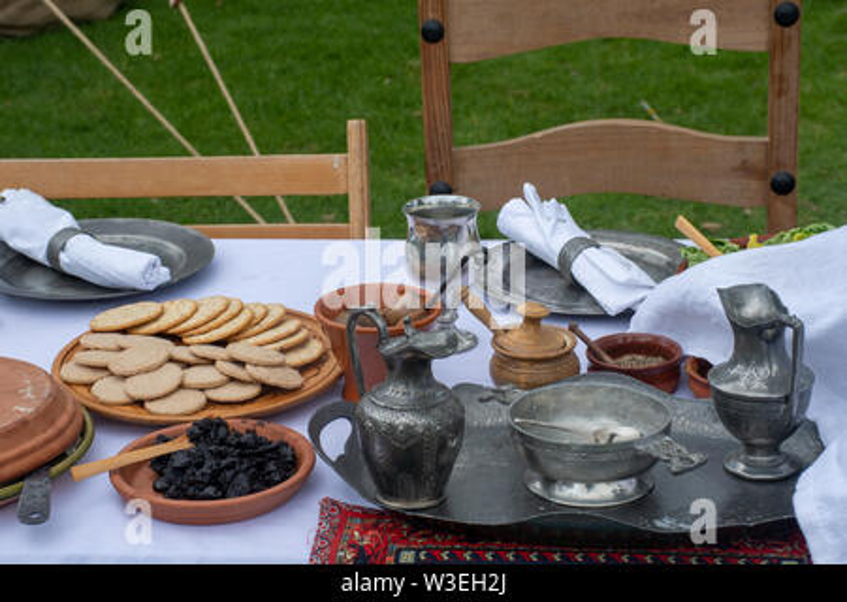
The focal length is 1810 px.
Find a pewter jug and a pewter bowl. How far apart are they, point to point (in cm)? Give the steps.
Pewter jug: at (409, 414), depth ≈ 153.7 cm
Pewter bowl: at (595, 441), depth ≈ 156.4 cm
Difference in the image plane ≈ 16.3 cm
Depth difference = 156.4 - 153.7 = 2.7 cm
Straight-line distance = √(difference in the image plane² + depth difference²) = √(16.3² + 2.7²) = 16.5 cm
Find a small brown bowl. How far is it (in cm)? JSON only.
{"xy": [213, 508], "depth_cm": 154.9}
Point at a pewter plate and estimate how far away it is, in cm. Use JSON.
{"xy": [543, 520], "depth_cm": 151.8}
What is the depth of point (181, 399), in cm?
174.4
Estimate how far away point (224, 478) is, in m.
1.578
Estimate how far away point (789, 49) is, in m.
2.337
